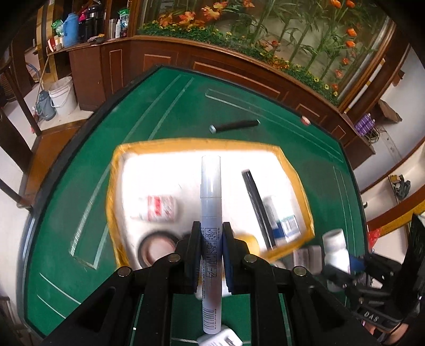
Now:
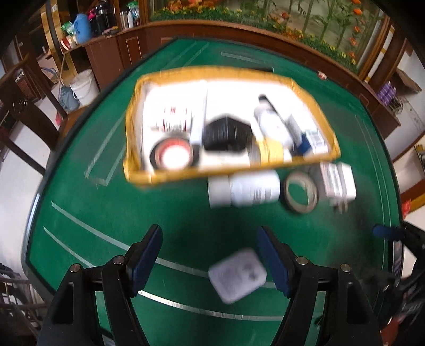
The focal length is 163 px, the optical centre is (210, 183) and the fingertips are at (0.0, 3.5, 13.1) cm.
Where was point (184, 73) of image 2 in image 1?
[166, 143]
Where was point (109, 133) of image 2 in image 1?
[88, 203]
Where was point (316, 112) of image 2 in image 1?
[298, 190]
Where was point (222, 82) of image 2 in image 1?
[207, 153]
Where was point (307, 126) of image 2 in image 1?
[285, 212]
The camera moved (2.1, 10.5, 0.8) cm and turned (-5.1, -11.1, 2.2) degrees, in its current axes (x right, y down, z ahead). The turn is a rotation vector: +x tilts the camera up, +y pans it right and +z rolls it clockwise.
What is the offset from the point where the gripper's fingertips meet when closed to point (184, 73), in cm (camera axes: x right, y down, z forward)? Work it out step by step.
In image 1: (166, 143)
Lens distortion: too large to triangulate
Depth ≈ 22.1 cm
Right of the camera ≈ -4.2 cm
Down from the camera ≈ -18.0 cm
From the fingertips = (right, down, depth) - fingertips = (-4.2, -18.0, 22.1) - (0.0, 3.5, 13.1) = (-4.2, -21.5, 9.0) cm
Between the fingers? no
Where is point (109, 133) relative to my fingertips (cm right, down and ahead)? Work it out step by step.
In image 1: (88, 203)
Lens distortion: too large to triangulate
Depth ≈ 22.4 cm
Right of the camera ≈ -16.8 cm
Down from the camera ≈ -8.3 cm
From the fingertips = (right, down, depth) - fingertips = (-16.8, -8.3, 22.4) - (0.0, 3.5, 13.1) = (-16.8, -11.8, 9.3) cm
Between the fingers? no
